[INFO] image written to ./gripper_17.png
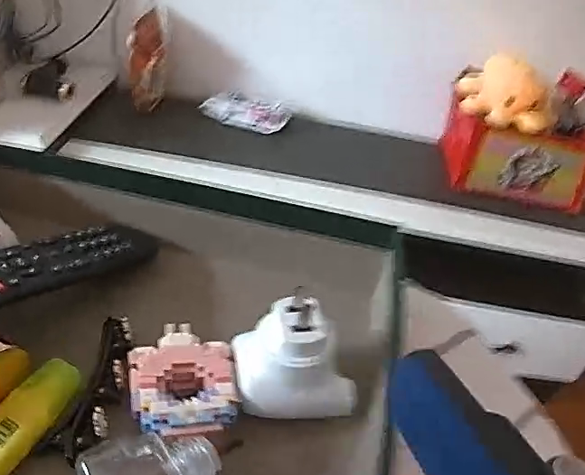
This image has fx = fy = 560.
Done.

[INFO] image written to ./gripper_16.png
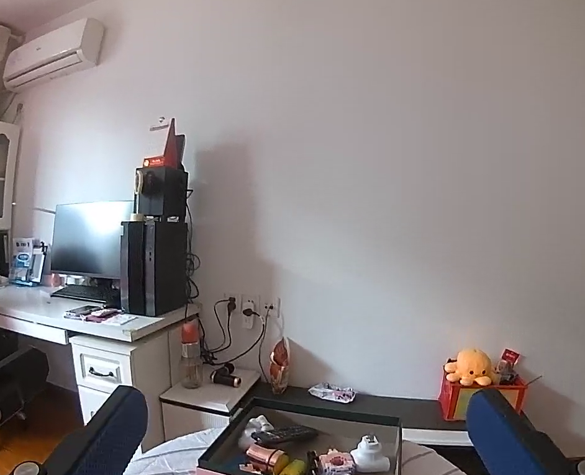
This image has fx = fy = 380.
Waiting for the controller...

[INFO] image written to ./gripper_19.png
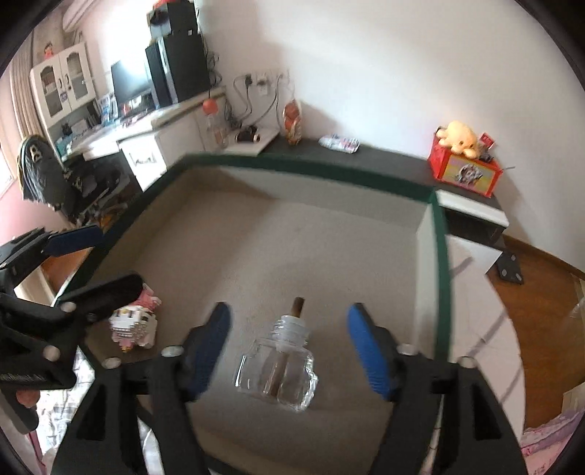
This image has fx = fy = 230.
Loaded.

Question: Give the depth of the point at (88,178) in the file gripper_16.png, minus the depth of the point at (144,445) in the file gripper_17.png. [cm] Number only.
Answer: 164.7

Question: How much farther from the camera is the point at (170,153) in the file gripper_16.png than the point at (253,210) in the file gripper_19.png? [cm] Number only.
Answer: 126.0

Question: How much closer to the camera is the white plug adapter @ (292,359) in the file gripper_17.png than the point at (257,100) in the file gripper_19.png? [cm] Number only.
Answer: 74.0

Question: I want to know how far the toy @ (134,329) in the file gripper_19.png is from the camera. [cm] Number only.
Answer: 13.3

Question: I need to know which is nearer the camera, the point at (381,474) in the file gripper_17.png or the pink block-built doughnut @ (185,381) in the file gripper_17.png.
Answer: point at (381,474) in the file gripper_17.png

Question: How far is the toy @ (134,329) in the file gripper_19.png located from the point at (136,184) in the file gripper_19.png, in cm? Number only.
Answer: 220.6

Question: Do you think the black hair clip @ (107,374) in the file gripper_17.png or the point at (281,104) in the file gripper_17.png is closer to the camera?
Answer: black hair clip @ (107,374) in the file gripper_17.png

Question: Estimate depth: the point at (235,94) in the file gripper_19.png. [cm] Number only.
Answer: 98.3

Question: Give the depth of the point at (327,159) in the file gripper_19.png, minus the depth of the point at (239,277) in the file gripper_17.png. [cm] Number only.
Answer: 55.9

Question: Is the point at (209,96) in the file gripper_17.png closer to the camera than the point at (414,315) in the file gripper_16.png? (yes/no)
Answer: Yes

